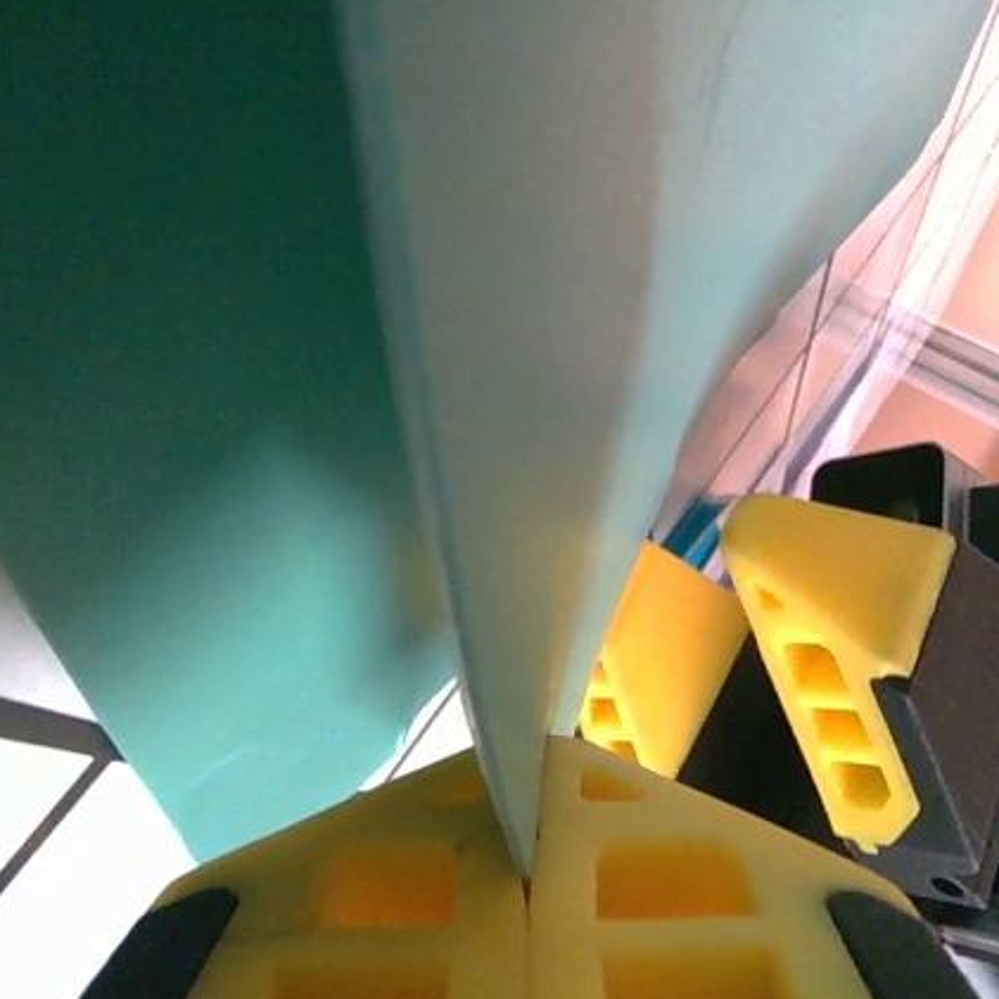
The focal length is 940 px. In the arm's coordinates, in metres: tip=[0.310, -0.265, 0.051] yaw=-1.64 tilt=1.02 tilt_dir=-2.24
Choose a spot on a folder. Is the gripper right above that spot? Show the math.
Folder: pixel (58, 300)
Spot straight below the gripper: (255, 587)
Offset right in the image ≈ -0.003 m
Offset up in the image ≈ 0.047 m
Image right, in the arm's axes = (cos(yaw), sin(yaw)) = (cos(-1.64), sin(-1.64)) = (-0.069, -0.998)
Image up, in the arm's axes = (-sin(yaw), cos(yaw)) = (0.998, -0.069)
Move = offset right * image right + offset up * image up = -0.003 * (-0.069, -0.998) + 0.047 * (0.998, -0.069) = (0.047, 0.000) m
New position = tip + move = (0.310, -0.265) + (0.047, 0.000) = (0.357, -0.265) m
Length of the move = sqrt(0.047^2 + 0.000^2) = 0.047 m
Lined up (within 0.02 m)? 0.047 >= 0.02, so no
